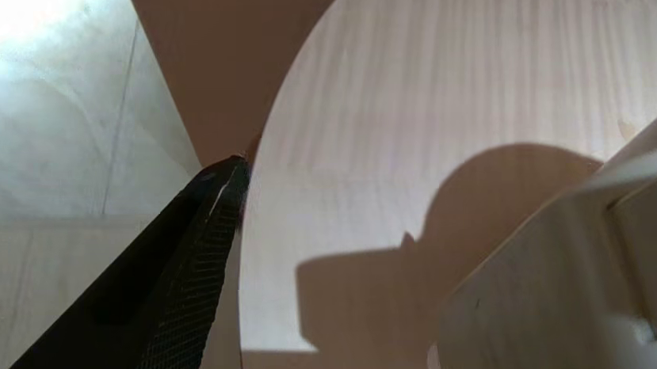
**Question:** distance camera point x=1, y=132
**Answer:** 117.9 cm

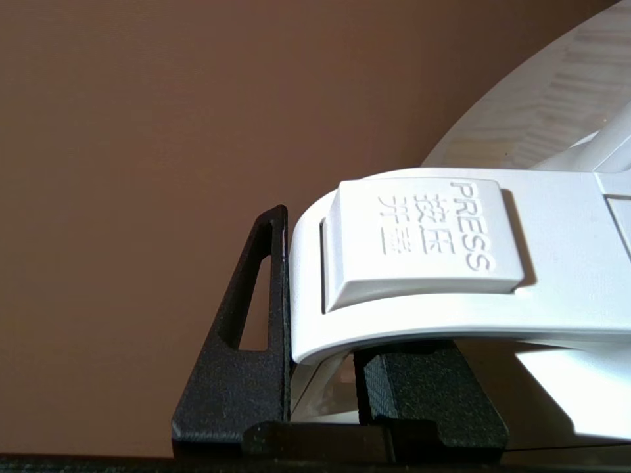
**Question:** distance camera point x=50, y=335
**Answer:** 39.8 cm

